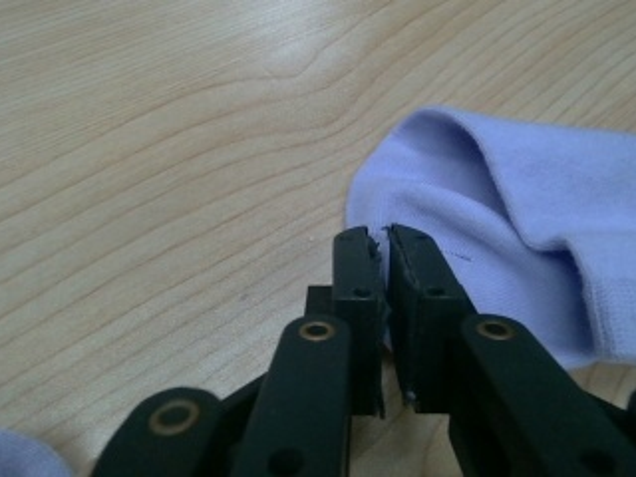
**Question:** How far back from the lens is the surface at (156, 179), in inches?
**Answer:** Around 5.1 inches.

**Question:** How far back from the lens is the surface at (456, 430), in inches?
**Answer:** Around 2.9 inches.

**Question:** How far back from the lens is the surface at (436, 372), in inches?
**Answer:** Around 2.9 inches.

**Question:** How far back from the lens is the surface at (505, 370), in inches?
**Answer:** Around 2.3 inches.

